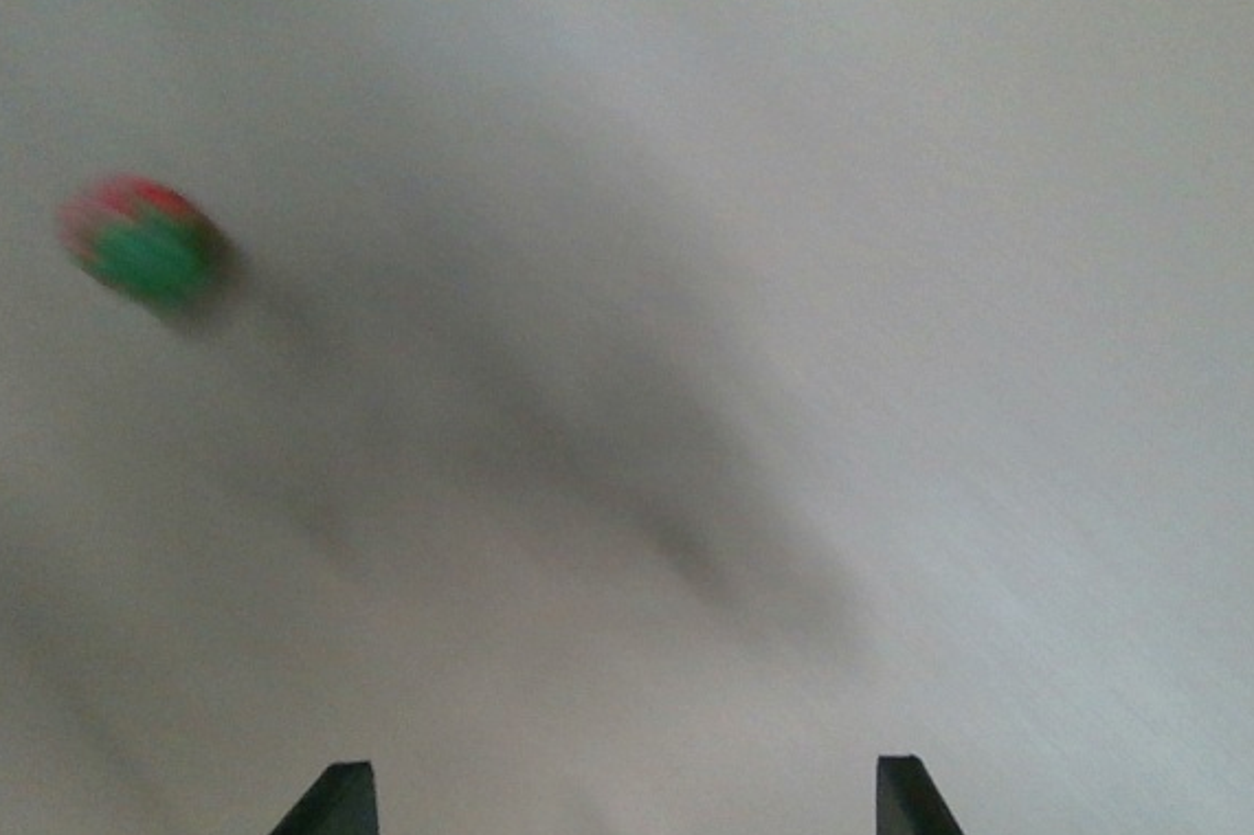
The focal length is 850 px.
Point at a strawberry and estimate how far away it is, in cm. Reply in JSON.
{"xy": [141, 240], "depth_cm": 22.4}
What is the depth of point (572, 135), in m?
0.21
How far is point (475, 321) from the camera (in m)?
0.22
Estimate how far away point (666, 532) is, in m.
0.22
